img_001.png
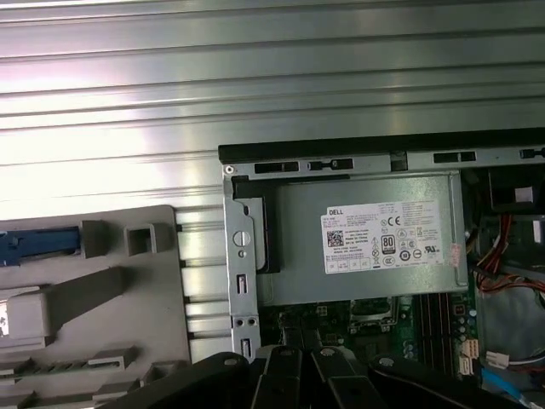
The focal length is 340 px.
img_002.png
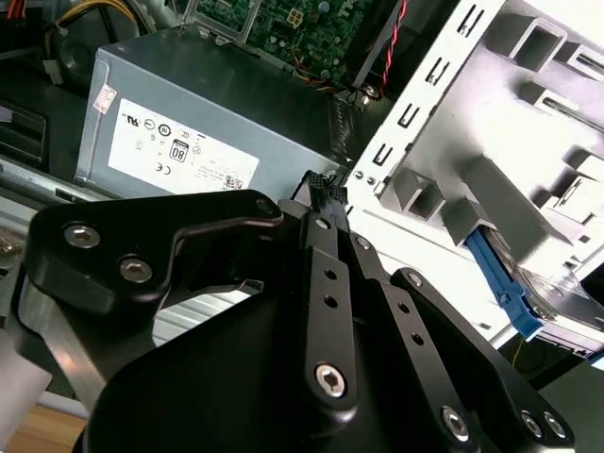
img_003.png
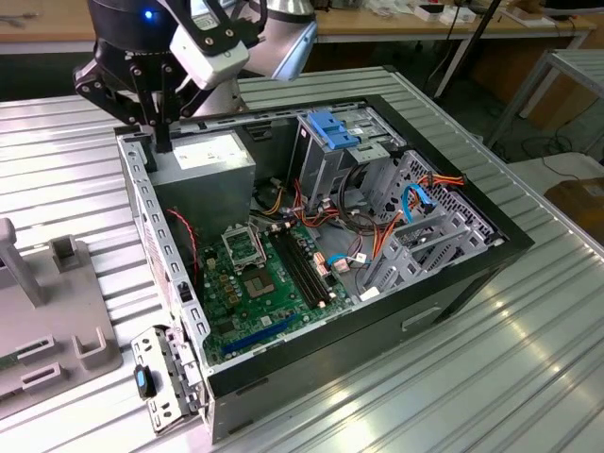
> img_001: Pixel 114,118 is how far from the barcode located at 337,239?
11 inches or so.
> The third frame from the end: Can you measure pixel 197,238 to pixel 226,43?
Straight line: 9 inches.
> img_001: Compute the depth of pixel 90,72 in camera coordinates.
I'd estimate 15 inches.
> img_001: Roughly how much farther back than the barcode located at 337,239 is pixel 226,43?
Approximately 6 inches.
